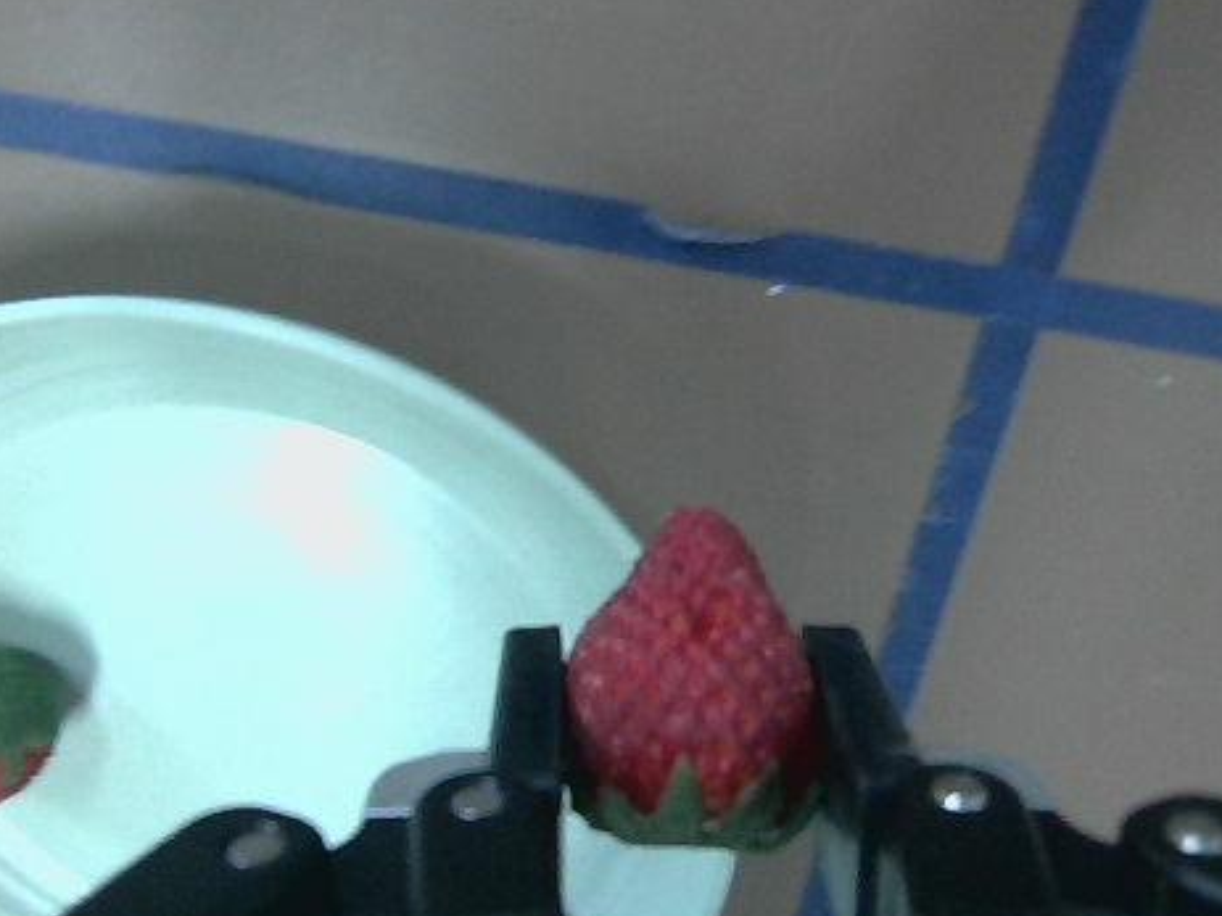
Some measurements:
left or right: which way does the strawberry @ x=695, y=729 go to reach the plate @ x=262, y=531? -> Left
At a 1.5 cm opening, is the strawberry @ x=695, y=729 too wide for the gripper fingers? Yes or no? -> Yes
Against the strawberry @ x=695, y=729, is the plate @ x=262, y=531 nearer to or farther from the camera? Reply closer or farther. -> Farther
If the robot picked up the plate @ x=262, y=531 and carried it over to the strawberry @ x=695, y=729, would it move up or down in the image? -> Down
